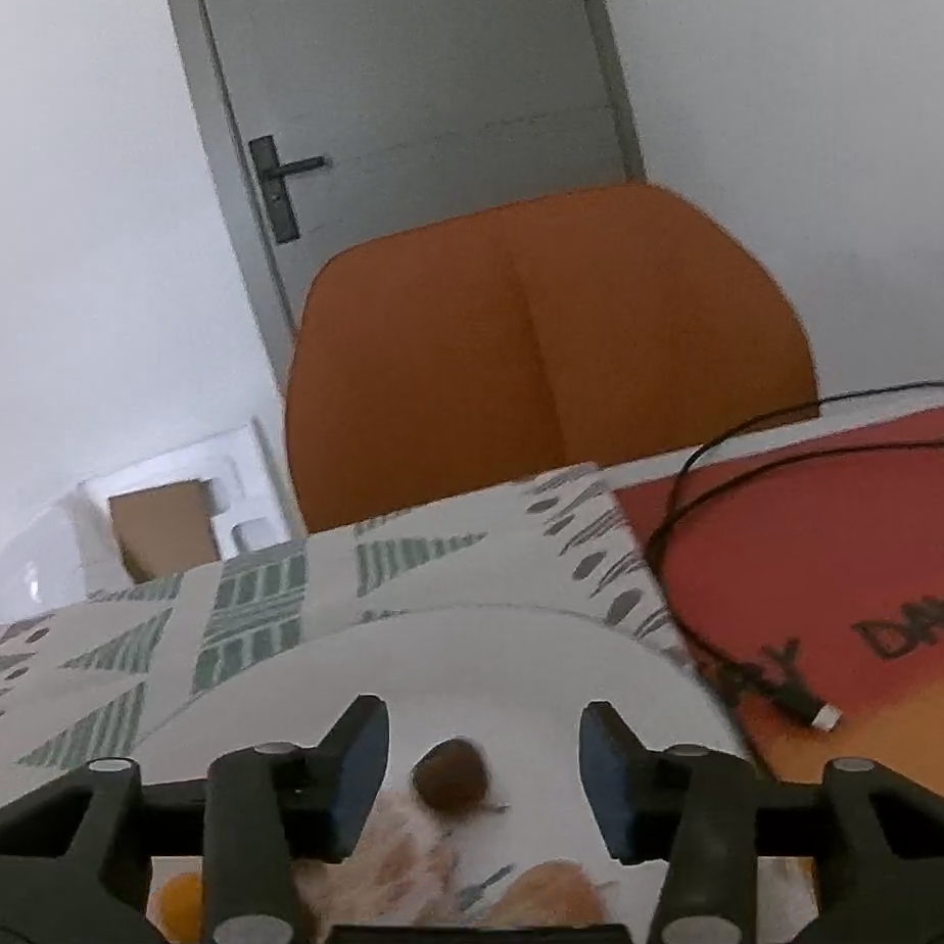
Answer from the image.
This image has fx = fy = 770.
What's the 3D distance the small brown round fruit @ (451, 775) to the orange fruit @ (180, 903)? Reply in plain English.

Close to 0.09 metres.

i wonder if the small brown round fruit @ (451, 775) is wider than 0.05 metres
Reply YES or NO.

NO

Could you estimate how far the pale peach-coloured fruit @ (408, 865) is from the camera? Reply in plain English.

0.19 metres from the camera.

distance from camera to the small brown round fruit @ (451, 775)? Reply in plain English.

That's 0.23 metres.

